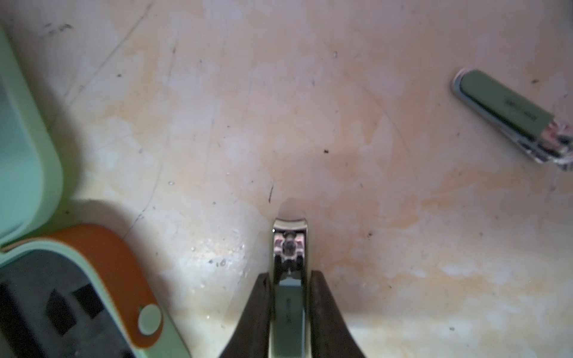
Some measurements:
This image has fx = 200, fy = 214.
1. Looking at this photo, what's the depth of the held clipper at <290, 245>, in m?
about 0.092m
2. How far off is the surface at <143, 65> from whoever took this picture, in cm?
about 9.6cm
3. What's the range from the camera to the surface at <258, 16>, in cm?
about 9.4cm
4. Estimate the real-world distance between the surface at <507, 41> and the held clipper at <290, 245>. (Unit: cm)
about 13.3cm
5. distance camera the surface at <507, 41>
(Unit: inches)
about 3.6in
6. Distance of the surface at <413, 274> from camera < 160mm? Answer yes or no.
yes
